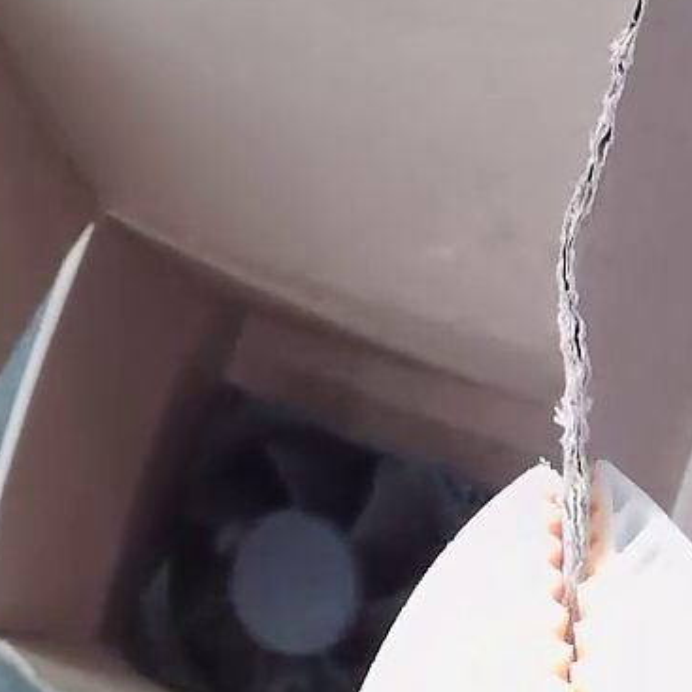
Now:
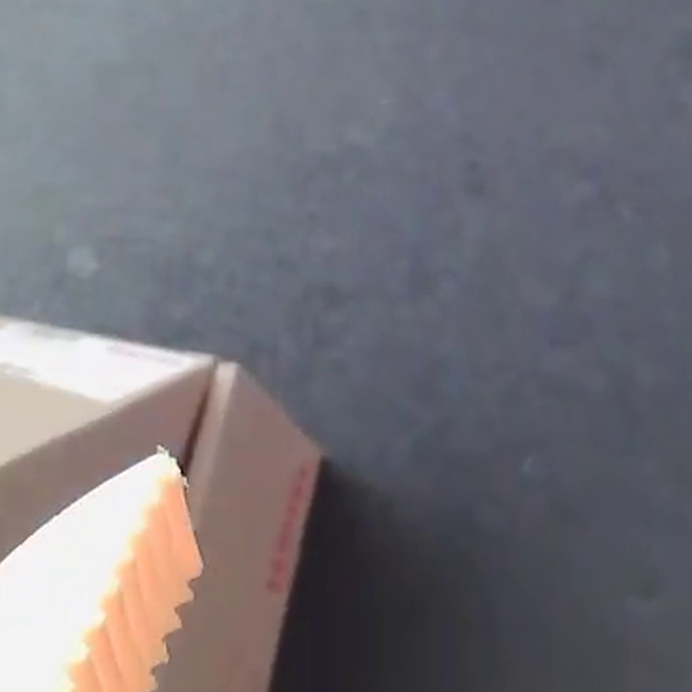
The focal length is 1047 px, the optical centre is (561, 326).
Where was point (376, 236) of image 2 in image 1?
out of view
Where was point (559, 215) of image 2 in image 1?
out of view
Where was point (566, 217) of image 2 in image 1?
out of view
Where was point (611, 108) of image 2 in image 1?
out of view
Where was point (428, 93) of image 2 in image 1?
out of view
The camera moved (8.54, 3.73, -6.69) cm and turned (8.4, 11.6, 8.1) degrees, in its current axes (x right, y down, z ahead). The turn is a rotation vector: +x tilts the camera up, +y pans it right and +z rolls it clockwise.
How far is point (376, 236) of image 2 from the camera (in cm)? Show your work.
In image 1: out of view, so can't triangulate
Depth ~ 38.5 cm
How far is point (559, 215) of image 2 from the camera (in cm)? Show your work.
In image 1: out of view, so can't triangulate
Depth ~ 38.4 cm
